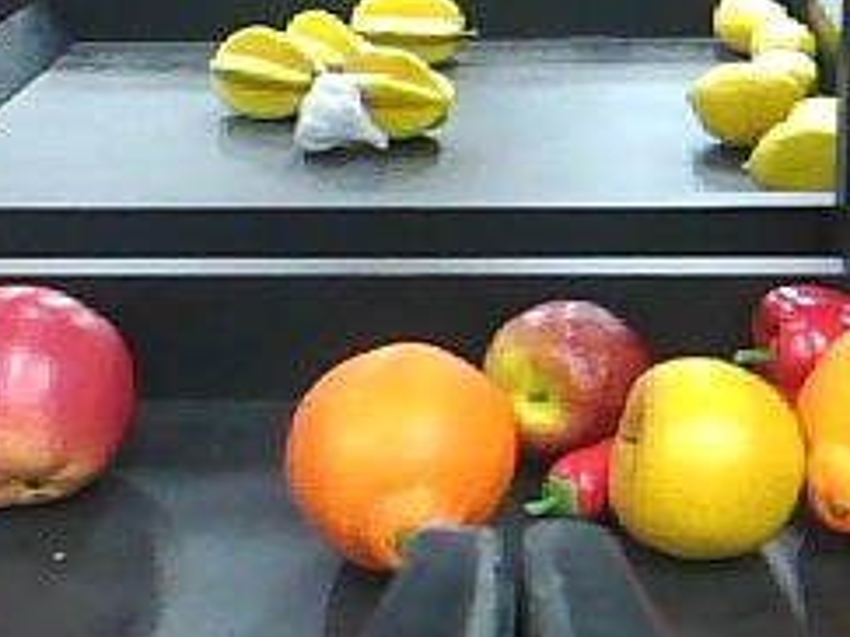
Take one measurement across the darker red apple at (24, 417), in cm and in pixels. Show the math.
True size ≈ 9.5 cm
Edge pixels: (24, 285), (24, 502)
Size in the image = 502 − 285 = 217 px
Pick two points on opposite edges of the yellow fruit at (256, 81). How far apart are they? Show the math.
True size ≈ 7.4 cm
Edge pixels: (239, 113), (282, 33)
Size in the image = √((282 − 239)² + (113 − 33)²) = 91 px
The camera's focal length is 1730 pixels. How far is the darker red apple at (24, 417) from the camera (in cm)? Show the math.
Distance from the camera = focal length × true size ÷ size in the image = 1730 × 9.5 ÷ 217 = 75.7 cm
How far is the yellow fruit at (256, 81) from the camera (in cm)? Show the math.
Distance from the camera = focal length × true size ÷ size in the image = 1730 × 7.4 ÷ 91 = 140.7 cm
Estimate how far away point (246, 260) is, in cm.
88.6
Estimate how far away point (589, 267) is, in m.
0.867
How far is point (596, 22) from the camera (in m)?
1.645
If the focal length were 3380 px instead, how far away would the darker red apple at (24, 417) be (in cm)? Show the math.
Distance from the camera = focal length × true size ÷ size in the image = 3380 × 9.5 ÷ 217 = 148.0 cm
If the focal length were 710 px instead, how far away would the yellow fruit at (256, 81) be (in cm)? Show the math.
Distance from the camera = focal length × true size ÷ size in the image = 710 × 7.4 ÷ 91 = 57.7 cm
